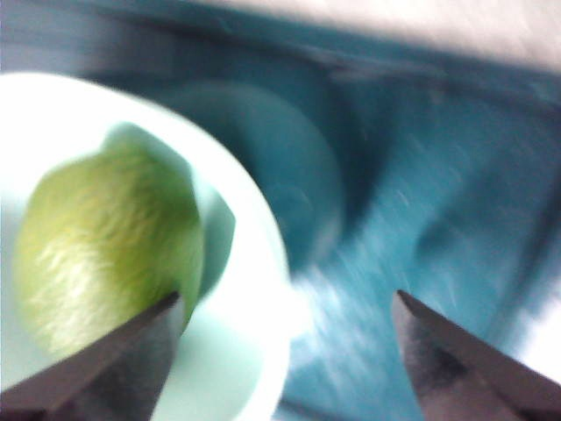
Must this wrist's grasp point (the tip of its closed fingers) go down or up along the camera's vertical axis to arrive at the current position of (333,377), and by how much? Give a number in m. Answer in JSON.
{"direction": "down", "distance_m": 0.039}

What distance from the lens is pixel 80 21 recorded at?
0.455 feet

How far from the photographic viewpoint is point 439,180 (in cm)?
12.8

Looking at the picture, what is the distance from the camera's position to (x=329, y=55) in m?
0.123

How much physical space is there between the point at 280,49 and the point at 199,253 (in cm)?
7.0

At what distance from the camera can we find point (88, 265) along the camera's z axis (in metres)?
0.098

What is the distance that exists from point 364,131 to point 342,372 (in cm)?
9.6

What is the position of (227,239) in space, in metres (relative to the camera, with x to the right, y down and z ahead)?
(-0.022, 0.011, 0.148)

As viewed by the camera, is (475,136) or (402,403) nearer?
(475,136)

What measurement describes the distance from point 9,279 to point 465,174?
0.579 feet

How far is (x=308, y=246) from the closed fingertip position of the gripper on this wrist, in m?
0.029

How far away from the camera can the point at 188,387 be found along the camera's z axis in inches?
6.07

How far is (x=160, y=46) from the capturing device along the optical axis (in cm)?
13.5

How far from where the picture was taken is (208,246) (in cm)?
15.0

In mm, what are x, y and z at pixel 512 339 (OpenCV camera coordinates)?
(78, 45, 138)

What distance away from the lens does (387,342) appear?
0.151 m

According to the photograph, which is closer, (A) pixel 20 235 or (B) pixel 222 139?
(A) pixel 20 235

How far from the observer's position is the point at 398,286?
0.469 ft

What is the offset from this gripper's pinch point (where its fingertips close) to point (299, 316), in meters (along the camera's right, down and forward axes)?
(0.004, 0.013, 0.033)

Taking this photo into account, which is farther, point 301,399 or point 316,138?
point 301,399

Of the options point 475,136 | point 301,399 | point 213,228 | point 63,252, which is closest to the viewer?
point 63,252

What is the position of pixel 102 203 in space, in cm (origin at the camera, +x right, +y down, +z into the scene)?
(-4.7, -0.2, 10.1)

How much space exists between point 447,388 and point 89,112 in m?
0.134

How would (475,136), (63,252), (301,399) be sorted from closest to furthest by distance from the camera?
(63,252) → (475,136) → (301,399)

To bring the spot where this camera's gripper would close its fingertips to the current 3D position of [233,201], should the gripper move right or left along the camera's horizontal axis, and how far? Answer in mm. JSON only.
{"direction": "left", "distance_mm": 19}

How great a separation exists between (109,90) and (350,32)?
8.3cm

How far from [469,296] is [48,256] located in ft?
0.427
